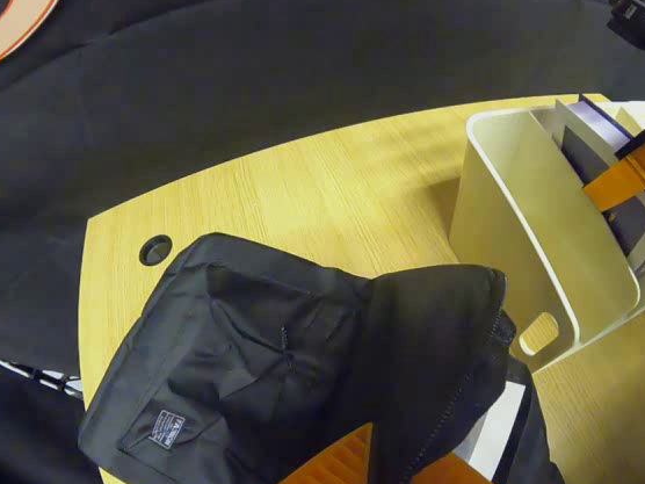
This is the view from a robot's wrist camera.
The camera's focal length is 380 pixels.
Quick one: the wooden table at (x=288, y=188) or the black schoolbag at (x=241, y=351), which is farther out from the camera? wooden table
Quick one: the spot at (x=166, y=420) or the spot at (x=333, y=233), which is farther out from the camera? spot at (x=333, y=233)
Quick one: the spot at (x=592, y=229) or the spot at (x=205, y=161), which is farther out from the camera? spot at (x=205, y=161)
Quick one: the spot at (x=546, y=42) or the spot at (x=282, y=441), which is farther out from the camera? spot at (x=546, y=42)
What is the true 3D distance from the black schoolbag at (x=241, y=351) to the wooden table at (x=288, y=188) (centimetres)? 29.3
Please give distance of the spot at (x=282, y=441) from the spot at (x=205, y=161). Use centimetres. 46.9
Give the depth of the spot at (x=642, y=461) relative to the camera. Use centimetres. 23.1
